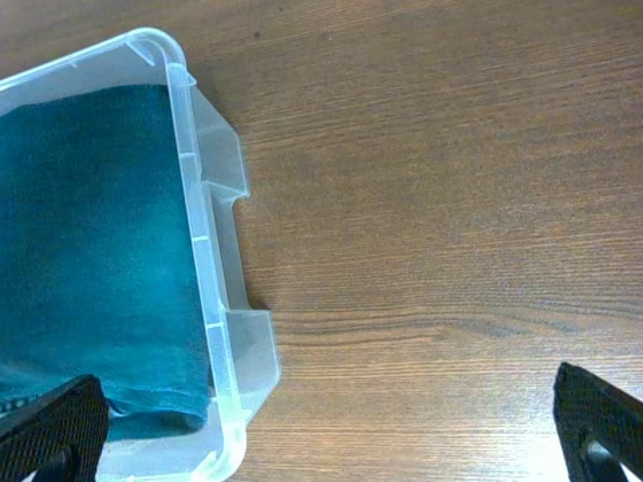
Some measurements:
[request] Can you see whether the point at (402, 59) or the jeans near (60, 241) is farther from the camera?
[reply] the point at (402, 59)
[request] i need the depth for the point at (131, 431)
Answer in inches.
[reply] 10.8 inches
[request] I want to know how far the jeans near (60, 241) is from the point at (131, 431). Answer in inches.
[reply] 5.2 inches
